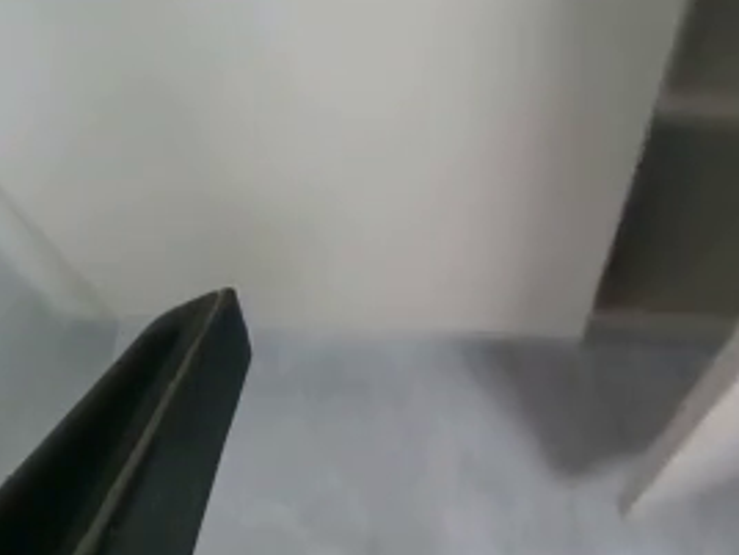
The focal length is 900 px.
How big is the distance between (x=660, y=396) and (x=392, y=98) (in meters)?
0.48

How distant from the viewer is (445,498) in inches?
32.02

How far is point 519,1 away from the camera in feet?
1.35

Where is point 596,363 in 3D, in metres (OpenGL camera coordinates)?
(0.220, -0.083, -0.840)

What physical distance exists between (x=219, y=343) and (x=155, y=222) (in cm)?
53.5

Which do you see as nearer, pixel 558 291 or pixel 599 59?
pixel 599 59

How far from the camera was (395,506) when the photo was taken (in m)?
0.82

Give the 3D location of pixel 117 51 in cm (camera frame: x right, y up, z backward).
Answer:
(-12.3, 11.1, -47.9)

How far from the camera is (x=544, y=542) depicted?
793 millimetres

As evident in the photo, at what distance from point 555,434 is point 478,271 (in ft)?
0.82

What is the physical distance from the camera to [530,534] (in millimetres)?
796

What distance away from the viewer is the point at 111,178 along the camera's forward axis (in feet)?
1.93

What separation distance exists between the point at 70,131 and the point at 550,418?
0.49 metres

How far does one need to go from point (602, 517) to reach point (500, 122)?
1.495ft

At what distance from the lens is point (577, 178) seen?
53.1 cm

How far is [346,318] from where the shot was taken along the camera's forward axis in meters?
0.75

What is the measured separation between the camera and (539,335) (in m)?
0.74

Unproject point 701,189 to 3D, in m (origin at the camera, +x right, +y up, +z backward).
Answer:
(0.331, 0.089, -0.859)

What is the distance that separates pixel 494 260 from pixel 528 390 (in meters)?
0.25
